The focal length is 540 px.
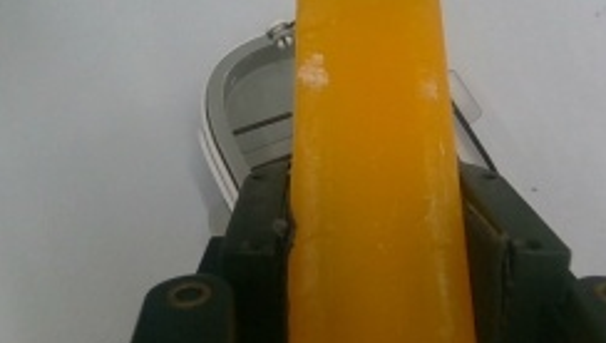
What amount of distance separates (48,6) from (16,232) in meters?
0.114

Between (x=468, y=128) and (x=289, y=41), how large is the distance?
94mm

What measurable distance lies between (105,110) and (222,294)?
0.674 ft

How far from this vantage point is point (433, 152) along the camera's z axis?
0.089m

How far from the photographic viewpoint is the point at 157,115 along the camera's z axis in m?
0.254

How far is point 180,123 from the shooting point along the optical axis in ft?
0.828

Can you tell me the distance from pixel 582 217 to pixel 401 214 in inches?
7.25

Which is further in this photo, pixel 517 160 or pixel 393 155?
pixel 517 160

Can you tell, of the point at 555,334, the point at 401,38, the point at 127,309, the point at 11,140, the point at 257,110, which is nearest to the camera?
the point at 555,334

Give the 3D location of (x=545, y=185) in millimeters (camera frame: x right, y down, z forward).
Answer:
(109, 6, 239)

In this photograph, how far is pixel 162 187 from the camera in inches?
9.58

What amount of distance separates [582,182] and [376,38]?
7.16 inches

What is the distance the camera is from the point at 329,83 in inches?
3.74

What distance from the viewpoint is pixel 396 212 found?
0.280 feet

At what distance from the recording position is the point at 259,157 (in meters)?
0.202

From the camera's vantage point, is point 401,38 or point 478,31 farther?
point 478,31

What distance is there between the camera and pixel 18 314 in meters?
0.230

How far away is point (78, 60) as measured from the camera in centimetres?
26.4

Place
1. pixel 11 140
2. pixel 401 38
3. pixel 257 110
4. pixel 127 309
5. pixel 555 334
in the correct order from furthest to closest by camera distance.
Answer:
pixel 11 140 → pixel 127 309 → pixel 257 110 → pixel 401 38 → pixel 555 334

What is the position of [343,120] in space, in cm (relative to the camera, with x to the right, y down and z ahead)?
(0.7, -0.9, 9.2)

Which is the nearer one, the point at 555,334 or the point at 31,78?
the point at 555,334

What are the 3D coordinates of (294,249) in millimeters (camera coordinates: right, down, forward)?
(-1, 12, 85)

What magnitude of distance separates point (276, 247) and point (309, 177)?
16mm
